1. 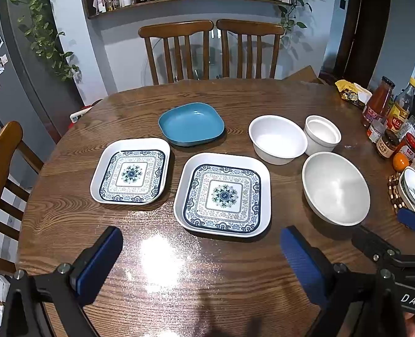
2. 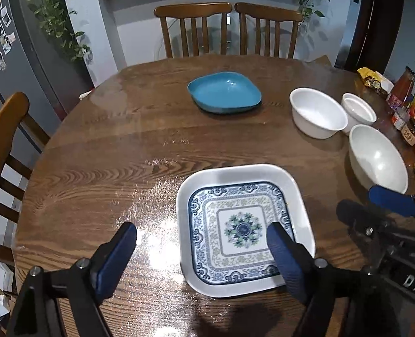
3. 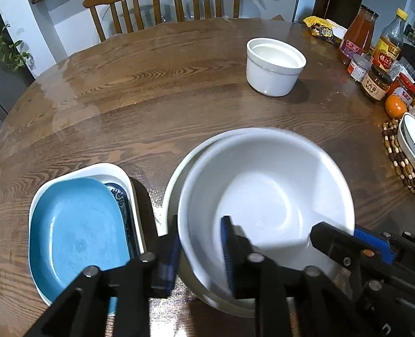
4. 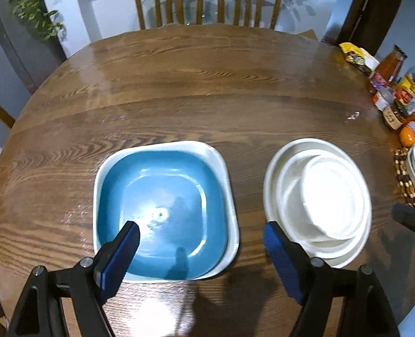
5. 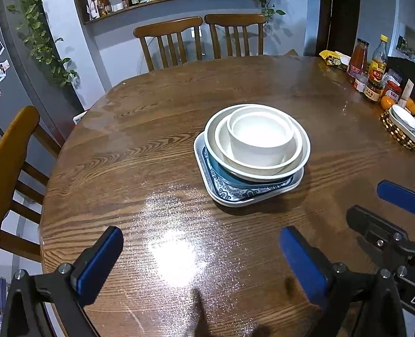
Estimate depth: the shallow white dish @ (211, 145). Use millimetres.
230 mm

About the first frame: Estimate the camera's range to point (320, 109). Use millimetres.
471 mm

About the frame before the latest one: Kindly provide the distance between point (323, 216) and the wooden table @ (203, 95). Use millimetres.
239 mm

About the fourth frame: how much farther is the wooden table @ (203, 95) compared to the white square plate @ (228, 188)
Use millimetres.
94 mm

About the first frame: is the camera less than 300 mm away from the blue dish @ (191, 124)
no

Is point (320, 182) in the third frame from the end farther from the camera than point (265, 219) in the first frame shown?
no

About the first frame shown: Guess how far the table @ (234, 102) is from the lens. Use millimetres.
476 mm

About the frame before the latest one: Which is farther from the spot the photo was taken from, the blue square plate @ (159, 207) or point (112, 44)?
point (112, 44)

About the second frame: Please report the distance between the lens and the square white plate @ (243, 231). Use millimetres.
203 mm

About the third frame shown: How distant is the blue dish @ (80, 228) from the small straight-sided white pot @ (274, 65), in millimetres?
280 mm

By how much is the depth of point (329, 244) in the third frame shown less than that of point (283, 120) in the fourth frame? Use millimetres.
183 mm

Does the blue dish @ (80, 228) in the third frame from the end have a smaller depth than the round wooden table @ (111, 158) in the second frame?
yes

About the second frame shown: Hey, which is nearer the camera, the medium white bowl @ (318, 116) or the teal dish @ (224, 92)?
the medium white bowl

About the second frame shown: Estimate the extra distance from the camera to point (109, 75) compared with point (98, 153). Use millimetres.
798 mm

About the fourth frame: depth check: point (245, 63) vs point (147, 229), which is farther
point (245, 63)

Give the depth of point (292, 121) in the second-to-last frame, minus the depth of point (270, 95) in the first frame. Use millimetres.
-232 mm

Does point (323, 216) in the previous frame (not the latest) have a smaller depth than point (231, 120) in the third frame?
yes

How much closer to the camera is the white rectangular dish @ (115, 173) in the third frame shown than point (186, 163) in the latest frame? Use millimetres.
137 mm

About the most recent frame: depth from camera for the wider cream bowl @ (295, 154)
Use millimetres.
208 mm

